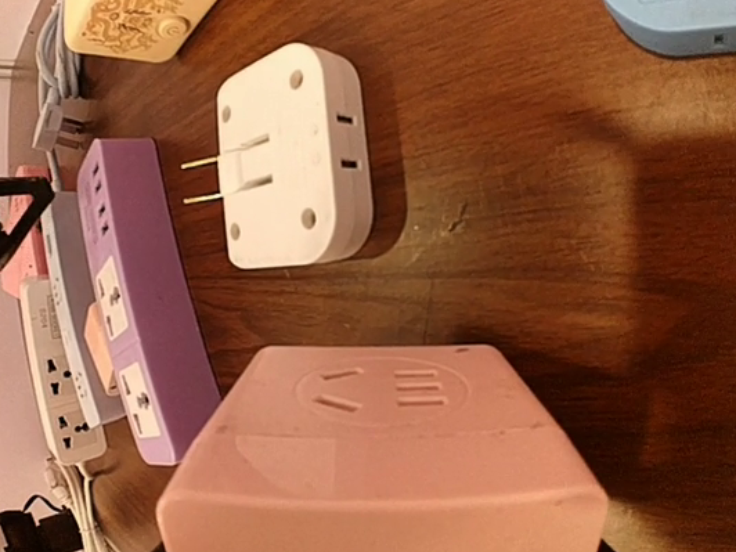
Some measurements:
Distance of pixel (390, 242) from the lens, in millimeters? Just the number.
129
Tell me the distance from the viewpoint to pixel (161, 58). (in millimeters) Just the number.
190
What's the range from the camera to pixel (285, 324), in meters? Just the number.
0.163
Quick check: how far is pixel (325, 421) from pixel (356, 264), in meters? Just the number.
0.072
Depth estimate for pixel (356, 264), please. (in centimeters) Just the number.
13.8
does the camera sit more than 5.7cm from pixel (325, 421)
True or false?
True.
